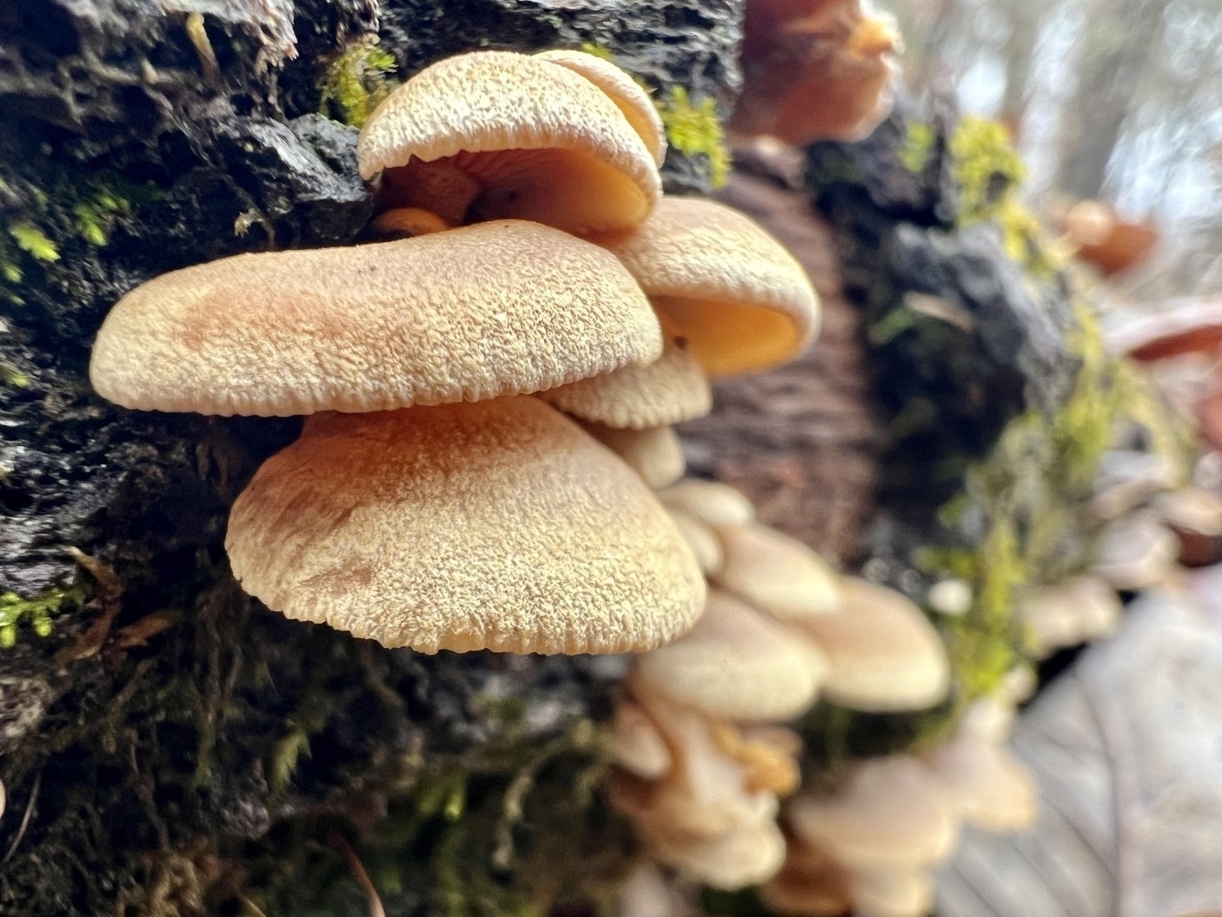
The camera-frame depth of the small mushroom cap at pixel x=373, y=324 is 6.2 centimeters.
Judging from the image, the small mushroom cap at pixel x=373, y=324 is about 4.0 centimeters long.
